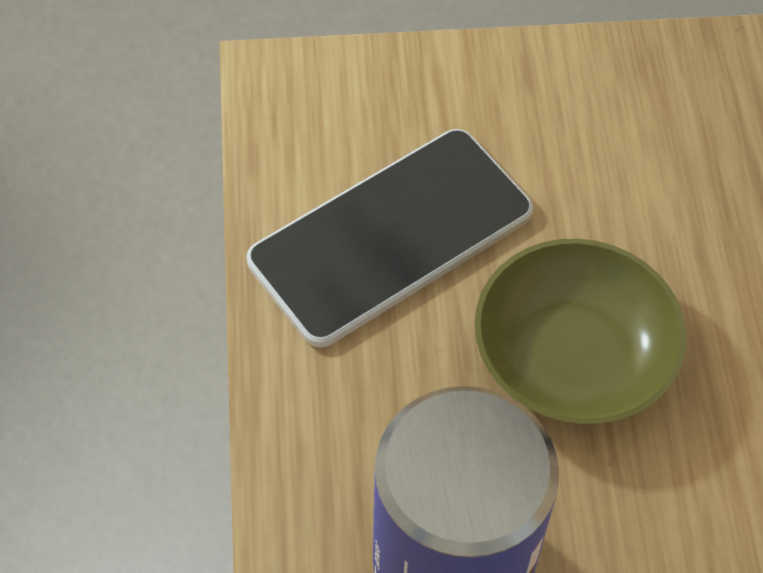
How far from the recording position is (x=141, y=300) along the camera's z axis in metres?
1.770

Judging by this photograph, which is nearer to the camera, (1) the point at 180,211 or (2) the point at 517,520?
(2) the point at 517,520

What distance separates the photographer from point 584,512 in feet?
2.333

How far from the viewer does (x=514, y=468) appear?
0.602m

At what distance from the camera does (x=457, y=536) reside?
58.7 cm

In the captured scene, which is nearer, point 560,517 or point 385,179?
point 560,517

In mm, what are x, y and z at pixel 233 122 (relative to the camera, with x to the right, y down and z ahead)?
(-81, -90, 825)

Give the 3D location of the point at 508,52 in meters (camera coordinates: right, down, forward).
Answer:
(0.072, -0.132, 0.853)

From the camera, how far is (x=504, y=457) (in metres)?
0.605

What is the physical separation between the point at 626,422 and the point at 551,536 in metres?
0.071

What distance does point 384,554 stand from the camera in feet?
2.098

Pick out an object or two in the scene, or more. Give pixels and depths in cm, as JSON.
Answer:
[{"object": "phone", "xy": [388, 236], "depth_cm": 77.8}, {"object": "bowl", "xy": [580, 331], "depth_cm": 75.6}]

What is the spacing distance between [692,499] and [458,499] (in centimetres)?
16.8

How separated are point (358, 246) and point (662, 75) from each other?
0.681 ft

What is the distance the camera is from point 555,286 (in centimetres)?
76.5

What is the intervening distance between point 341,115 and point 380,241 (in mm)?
90

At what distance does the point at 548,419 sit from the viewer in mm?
736

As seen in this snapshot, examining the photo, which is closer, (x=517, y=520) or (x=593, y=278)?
(x=517, y=520)
